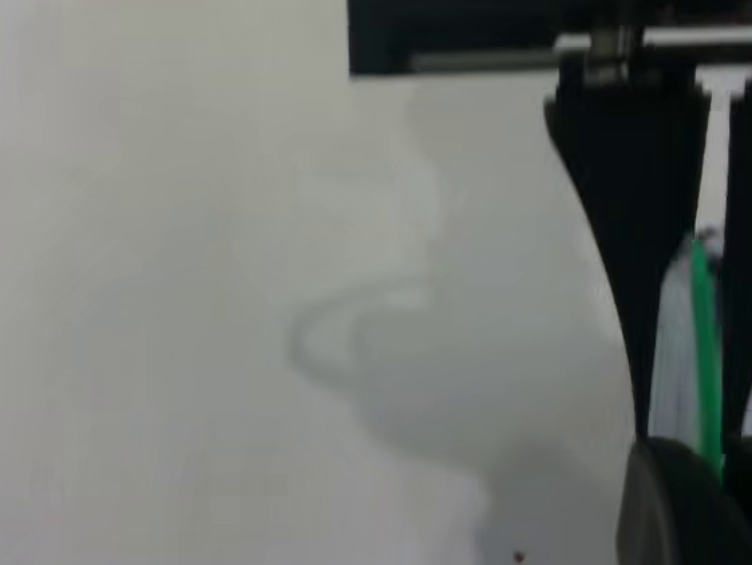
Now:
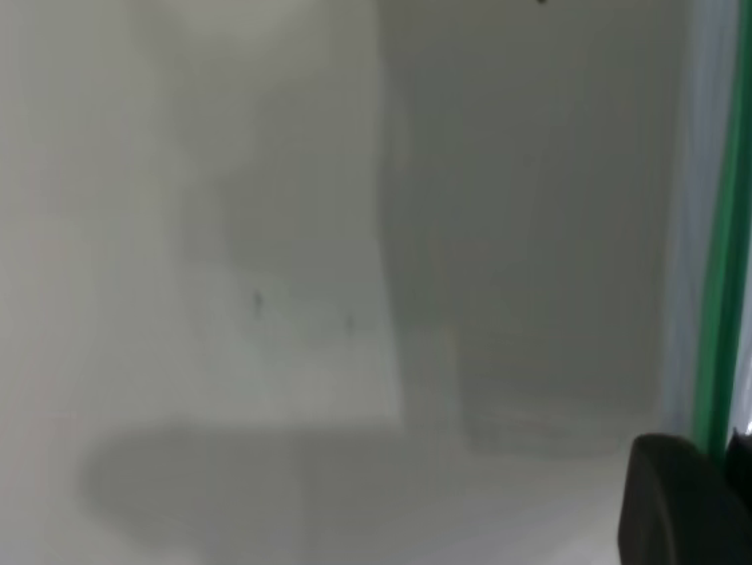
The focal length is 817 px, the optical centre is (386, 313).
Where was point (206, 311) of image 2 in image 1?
out of view
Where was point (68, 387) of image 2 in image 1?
out of view
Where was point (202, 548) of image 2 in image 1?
out of view
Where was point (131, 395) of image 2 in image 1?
out of view
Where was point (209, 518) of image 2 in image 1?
out of view
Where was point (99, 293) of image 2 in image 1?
out of view
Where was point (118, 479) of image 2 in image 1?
out of view
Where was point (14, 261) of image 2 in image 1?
out of view
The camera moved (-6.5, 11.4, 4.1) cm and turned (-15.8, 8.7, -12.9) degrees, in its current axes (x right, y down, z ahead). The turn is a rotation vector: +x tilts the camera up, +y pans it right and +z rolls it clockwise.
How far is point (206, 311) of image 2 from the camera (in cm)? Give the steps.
Same point in image 1: out of view, so can't triangulate
Depth by eye: about 25.3 cm
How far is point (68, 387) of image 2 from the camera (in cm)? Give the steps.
Same point in image 1: out of view, so can't triangulate
Depth by eye: about 24.4 cm
